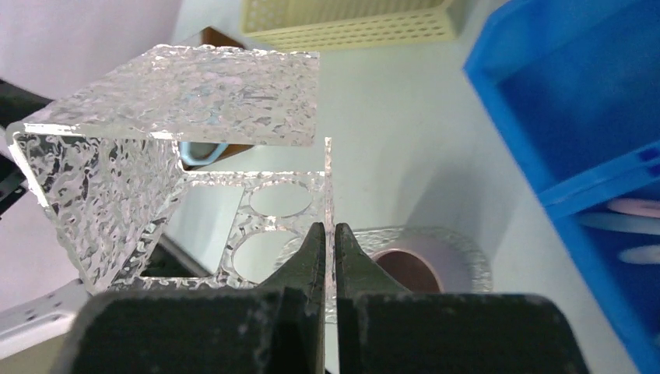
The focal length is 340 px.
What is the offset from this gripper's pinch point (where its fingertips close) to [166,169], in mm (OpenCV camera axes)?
(-93, -28, 39)

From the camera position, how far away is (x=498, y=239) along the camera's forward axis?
13.66 inches

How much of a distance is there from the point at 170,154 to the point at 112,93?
0.07 m

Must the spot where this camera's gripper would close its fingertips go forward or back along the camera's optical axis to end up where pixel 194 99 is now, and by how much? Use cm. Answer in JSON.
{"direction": "back", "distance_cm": 2.7}

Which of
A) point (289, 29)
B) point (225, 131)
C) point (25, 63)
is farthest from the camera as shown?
point (25, 63)

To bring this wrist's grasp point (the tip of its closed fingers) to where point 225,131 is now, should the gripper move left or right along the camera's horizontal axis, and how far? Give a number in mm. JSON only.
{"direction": "left", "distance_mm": 32}

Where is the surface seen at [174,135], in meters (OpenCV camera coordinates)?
(-0.048, -0.016, 0.100)

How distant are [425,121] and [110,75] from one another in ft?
1.08

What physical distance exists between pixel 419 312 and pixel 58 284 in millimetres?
983

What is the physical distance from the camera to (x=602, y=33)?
1.020 ft

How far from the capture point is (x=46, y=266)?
0.72 metres

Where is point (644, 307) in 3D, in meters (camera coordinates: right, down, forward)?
(0.263, 0.100, 0.279)

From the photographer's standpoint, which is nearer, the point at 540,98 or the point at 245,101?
the point at 245,101

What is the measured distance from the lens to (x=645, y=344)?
0.794ft

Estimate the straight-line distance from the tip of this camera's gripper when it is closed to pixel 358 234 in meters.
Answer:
0.29

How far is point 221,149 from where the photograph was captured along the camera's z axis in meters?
0.48

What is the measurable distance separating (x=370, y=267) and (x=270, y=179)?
0.444ft

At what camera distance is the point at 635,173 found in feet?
0.69

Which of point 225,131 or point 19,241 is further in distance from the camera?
point 19,241

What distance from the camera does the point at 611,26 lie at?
0.31 m

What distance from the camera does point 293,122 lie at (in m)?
0.11

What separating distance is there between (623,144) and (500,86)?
12.2 cm

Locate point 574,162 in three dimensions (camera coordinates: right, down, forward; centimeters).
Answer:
(23.0, -2.5, 31.4)

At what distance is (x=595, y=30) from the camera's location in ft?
1.03

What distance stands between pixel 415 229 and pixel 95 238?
32.7cm

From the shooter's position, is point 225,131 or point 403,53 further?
point 403,53

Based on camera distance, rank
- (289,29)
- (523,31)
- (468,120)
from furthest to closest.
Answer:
(289,29) → (468,120) → (523,31)
